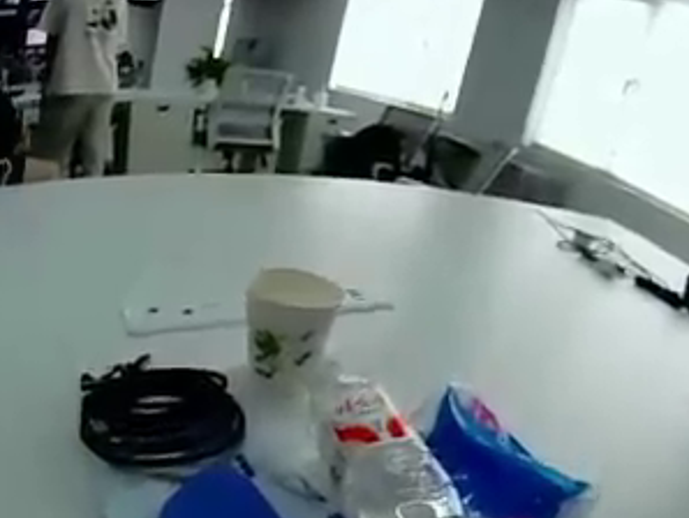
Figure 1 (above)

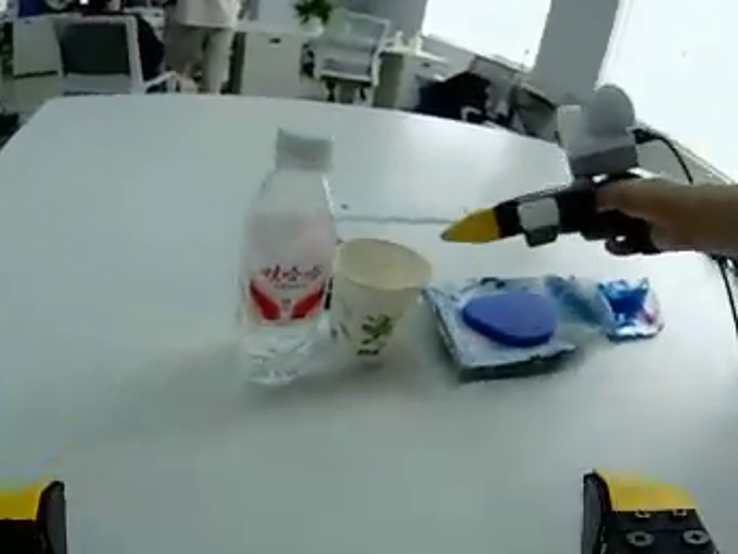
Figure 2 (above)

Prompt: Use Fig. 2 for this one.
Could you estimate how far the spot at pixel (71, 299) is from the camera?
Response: ~0.32 m.

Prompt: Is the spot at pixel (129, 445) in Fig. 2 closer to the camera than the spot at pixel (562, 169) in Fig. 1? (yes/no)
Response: Yes.

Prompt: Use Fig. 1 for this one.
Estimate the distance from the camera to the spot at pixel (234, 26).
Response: ~5.80 m.

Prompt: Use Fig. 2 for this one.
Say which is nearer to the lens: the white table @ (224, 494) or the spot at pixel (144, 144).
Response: The white table @ (224, 494).

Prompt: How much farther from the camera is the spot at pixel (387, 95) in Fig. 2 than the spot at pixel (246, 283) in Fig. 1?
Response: 2.79 m.

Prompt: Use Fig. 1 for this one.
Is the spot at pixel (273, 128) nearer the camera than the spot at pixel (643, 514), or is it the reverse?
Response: The spot at pixel (643, 514).

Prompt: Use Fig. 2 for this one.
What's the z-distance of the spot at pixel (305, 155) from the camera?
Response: ~0.23 m.

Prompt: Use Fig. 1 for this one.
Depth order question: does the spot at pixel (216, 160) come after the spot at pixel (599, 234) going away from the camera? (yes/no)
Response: Yes.

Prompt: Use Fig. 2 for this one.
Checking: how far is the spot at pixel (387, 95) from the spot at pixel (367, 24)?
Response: ~0.59 m.

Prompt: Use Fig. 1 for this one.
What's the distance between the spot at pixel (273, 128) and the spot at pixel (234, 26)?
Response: ~3.47 m.

